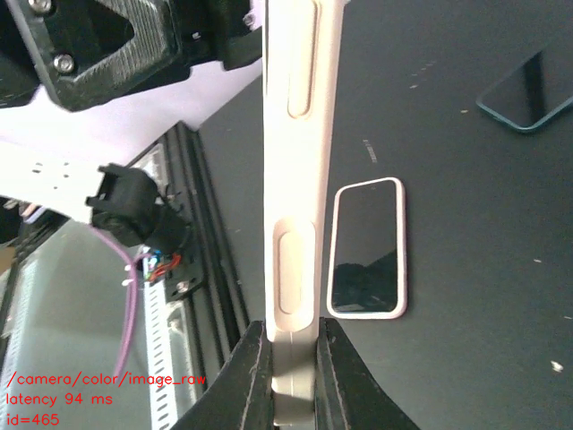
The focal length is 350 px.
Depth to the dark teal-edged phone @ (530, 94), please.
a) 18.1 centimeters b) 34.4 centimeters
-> b) 34.4 centimeters
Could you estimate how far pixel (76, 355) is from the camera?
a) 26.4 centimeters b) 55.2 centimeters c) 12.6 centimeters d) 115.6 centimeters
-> b) 55.2 centimeters
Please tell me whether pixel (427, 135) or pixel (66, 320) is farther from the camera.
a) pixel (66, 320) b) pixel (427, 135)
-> a) pixel (66, 320)
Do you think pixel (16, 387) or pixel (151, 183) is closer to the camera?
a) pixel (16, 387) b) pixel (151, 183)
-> b) pixel (151, 183)
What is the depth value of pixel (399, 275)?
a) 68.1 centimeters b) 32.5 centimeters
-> b) 32.5 centimeters
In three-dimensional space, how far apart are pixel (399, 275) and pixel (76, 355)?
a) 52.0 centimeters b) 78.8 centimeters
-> a) 52.0 centimeters
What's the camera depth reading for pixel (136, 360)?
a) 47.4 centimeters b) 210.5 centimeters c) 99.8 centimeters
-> a) 47.4 centimeters
